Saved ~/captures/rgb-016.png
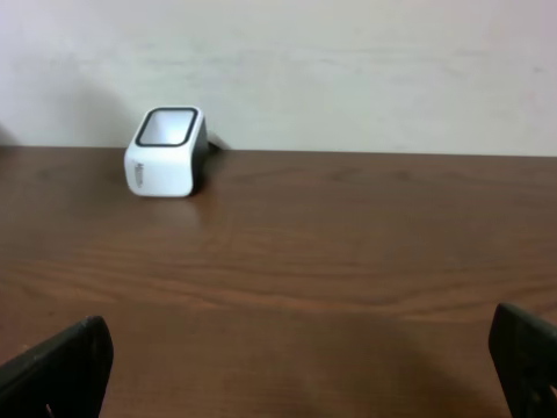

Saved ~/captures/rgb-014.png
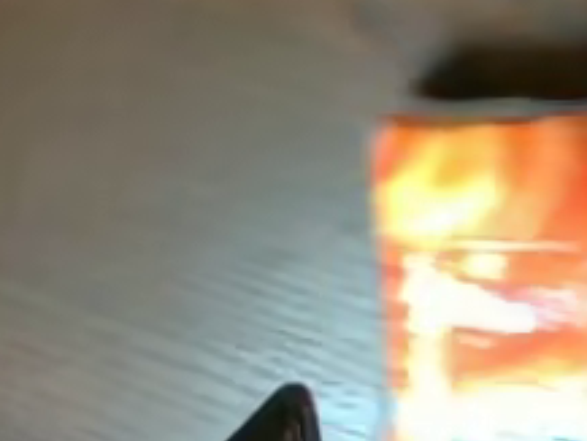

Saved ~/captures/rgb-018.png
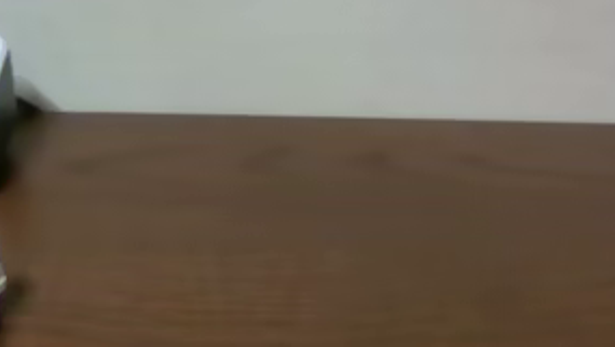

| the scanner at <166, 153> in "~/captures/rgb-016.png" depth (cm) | 46.8 |
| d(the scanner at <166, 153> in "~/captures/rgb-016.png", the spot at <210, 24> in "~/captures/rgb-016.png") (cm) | 20.3 |
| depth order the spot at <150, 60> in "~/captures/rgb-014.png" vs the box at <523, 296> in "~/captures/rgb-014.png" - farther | spot at <150, 60> in "~/captures/rgb-014.png" |
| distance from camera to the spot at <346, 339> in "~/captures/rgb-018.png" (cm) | 36.3 |
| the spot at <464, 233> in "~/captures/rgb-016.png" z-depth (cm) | 40.1 |
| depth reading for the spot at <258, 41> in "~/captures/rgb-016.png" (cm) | 52.9 |
